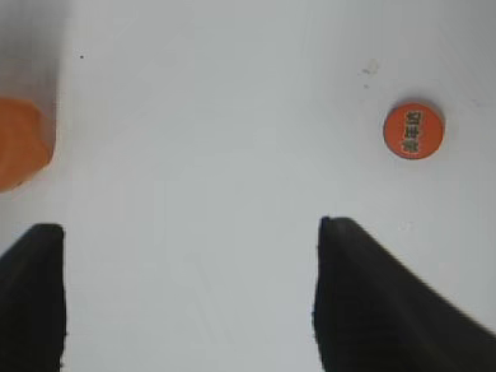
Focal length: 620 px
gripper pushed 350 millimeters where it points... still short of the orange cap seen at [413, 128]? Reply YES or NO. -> NO
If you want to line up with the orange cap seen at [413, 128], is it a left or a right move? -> right
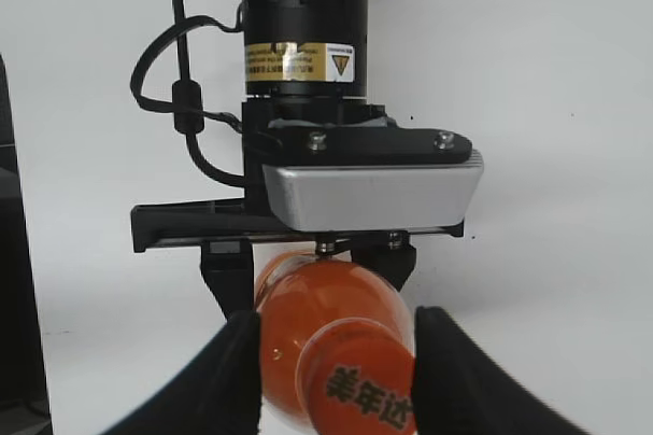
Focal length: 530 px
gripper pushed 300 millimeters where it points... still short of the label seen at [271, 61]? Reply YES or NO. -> NO
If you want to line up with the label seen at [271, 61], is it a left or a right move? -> left
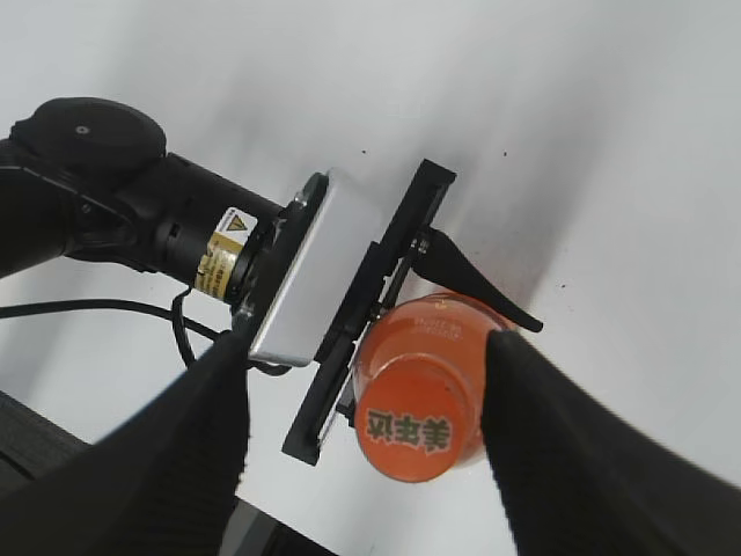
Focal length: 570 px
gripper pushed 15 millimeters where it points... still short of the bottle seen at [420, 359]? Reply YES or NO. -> YES
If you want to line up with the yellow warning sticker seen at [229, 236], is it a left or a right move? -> left
